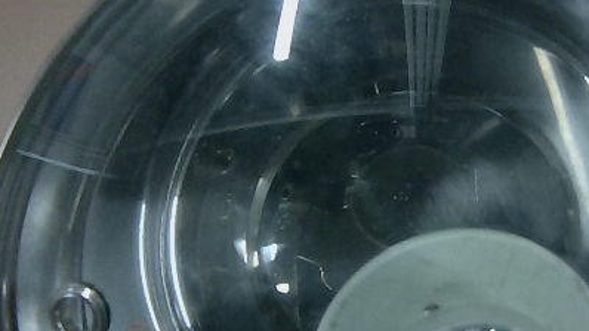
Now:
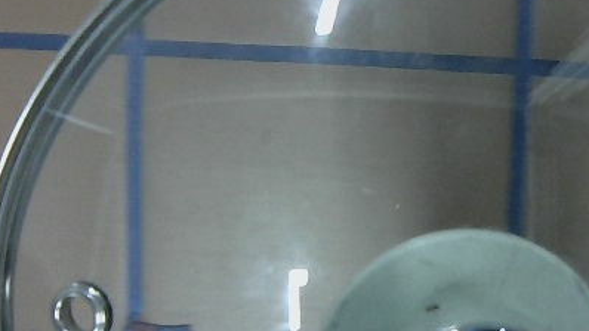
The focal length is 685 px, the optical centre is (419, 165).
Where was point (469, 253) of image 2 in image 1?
moved
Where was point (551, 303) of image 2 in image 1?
moved
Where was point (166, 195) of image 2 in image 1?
out of view
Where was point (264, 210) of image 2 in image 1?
out of view
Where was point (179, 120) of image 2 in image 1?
out of view
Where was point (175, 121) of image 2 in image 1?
out of view
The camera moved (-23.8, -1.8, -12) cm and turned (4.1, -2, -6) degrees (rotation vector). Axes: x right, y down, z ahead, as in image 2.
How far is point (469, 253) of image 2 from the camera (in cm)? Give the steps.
In image 1: it moved, so can't triangulate
Depth by eye ≈ 15.3 cm
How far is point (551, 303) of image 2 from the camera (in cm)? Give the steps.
In image 1: it moved, so can't triangulate
Depth by eye ≈ 15.1 cm
